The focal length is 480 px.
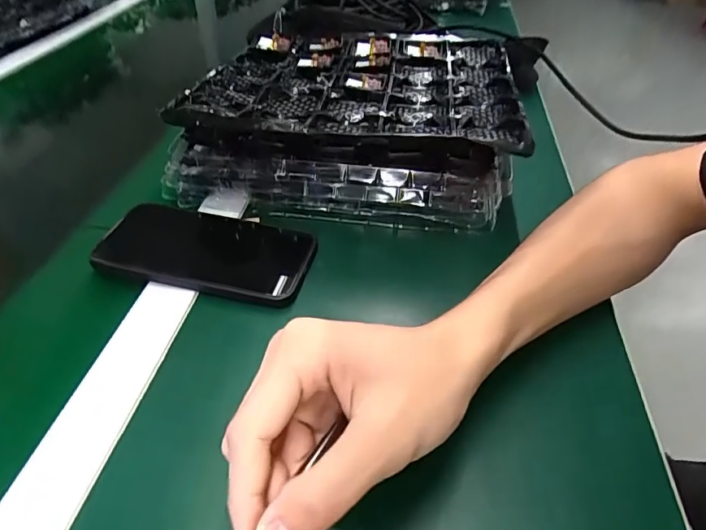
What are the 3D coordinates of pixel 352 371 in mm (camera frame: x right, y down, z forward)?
(0, 46, 207)

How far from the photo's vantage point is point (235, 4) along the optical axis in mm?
1674

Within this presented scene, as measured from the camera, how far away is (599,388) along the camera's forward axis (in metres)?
0.295

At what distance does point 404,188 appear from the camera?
0.370 metres

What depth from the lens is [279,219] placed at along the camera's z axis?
41.9 centimetres

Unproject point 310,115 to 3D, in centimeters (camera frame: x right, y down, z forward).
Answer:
(-3.5, -12.5, 39.9)

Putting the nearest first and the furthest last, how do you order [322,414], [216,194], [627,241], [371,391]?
[371,391]
[322,414]
[627,241]
[216,194]

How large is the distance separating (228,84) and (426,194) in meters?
0.227

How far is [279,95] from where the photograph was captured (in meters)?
0.442

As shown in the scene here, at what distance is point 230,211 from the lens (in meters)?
0.429

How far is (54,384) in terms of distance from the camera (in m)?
1.280

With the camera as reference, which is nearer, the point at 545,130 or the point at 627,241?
the point at 627,241

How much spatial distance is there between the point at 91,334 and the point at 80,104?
0.629m

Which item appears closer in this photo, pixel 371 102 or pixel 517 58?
pixel 371 102

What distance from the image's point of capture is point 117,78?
1042 mm

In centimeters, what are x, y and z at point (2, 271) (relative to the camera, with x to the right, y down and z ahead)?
(-87.5, 1.7, 118.7)

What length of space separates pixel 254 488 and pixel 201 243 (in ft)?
0.834

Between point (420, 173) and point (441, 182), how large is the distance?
0.021 metres

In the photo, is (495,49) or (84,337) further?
(84,337)

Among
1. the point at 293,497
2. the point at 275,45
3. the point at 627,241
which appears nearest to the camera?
the point at 293,497

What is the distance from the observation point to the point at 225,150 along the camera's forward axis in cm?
39.7

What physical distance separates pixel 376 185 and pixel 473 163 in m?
0.079

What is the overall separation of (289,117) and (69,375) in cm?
122.6
